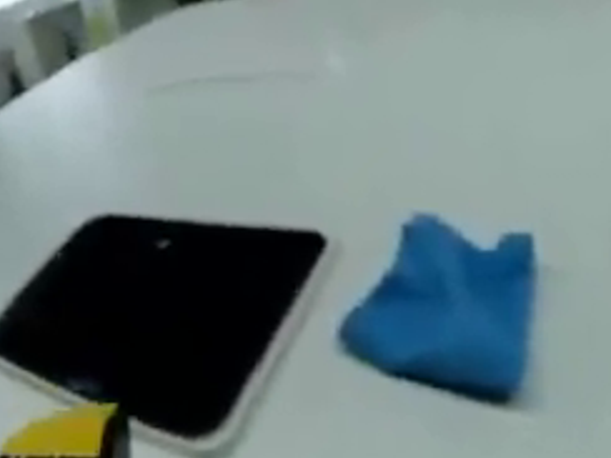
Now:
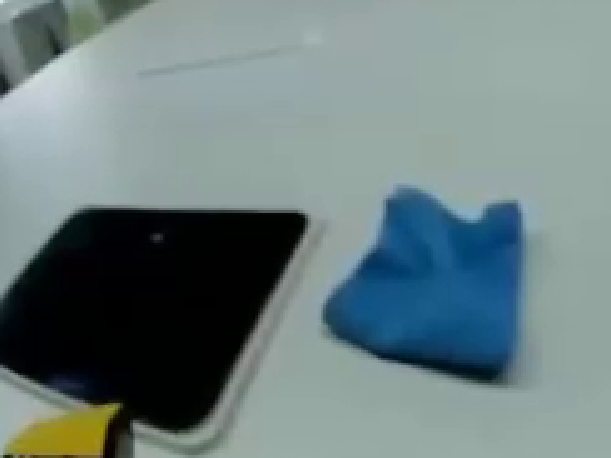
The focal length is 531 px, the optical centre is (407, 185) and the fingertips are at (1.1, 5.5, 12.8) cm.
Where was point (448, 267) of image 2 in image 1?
[462, 293]
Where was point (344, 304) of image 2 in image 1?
[359, 323]
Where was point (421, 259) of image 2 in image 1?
[436, 284]
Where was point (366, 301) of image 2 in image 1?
[381, 322]
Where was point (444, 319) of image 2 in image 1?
[456, 342]
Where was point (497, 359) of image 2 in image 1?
[506, 383]
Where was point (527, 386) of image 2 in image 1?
[535, 410]
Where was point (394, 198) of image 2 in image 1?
[411, 225]
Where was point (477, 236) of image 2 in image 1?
[490, 265]
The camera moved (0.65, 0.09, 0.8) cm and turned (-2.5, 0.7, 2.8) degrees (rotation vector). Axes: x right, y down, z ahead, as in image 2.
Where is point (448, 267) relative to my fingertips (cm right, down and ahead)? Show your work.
Match in image 1: (462, 293)
Lens distortion: small
Without the rotation = (462, 293) rotated by (2.5, -0.7, -2.8) degrees = (460, 266)
Shift in x = 460 - 448 = 12 px
Pixels from centre = 460 - 407 = 53 px
Depth = (focal length * move right - pixels from centre * move ahead) / shift = (531 * 0.65 - 53 * 0.8) / 12 = (345.15 - 42.4) / 12 = 302.75 / 12 = 25.2 cm
Right of the camera = (x - centre x) * depth / focal length = (448 - 407) * 25.2 / 531 = 1.9 cm
Down from the camera = (y - centre y) * depth / focal length = (267 - 185) * 25.2 / 531 = 3.9 cm
From the fingertips = (right, down, depth) - fingertips = (1.9, 3.9, 25.2) - (1.1, 5.5, 12.8) = (0.8, -1.6, 12.4) cm
If I closed now, would that point be between the fingertips? no
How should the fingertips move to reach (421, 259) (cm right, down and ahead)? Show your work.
Match in image 1: (436, 284)
Lens distortion: small
Without the rotation = (436, 284) rotated by (2.5, -0.7, -2.8) degrees = (434, 259)
Shift in x = 434 - 421 = 13 px
Pixels from centre = 434 - 407 = 27 px
Depth = (focal length * move right - pixels from centre * move ahead) / shift = (531 * 0.65 - 27 * 0.8) / 13 = (345.15 - 21.6) / 13 = 323.55 / 13 = 24.9 cm
Right of the camera = (x - centre x) * depth / focal length = (421 - 407) * 24.9 / 531 = 0.7 cm
Down from the camera = (y - centre y) * depth / focal length = (259 - 185) * 24.9 / 531 = 3.5 cm
From the fingertips = (right, down, depth) - fingertips = (0.7, 3.5, 24.9) - (1.1, 5.5, 12.8) = (-0.4, -2.0, 12.1) cm
If I closed now, would that point be between the fingertips? no
